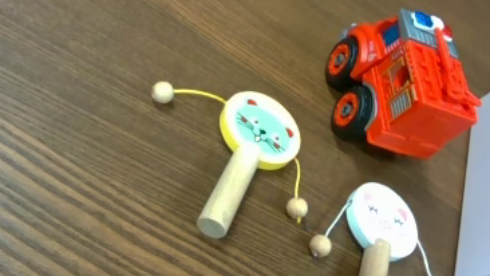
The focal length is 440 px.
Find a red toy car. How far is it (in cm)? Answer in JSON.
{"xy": [406, 103], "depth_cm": 24.1}
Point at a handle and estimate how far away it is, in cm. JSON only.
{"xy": [228, 194], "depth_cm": 21.2}
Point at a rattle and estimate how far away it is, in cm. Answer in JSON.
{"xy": [382, 224], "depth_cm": 25.9}
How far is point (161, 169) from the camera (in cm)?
22.1
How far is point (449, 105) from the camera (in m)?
0.240
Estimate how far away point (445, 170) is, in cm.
32.8
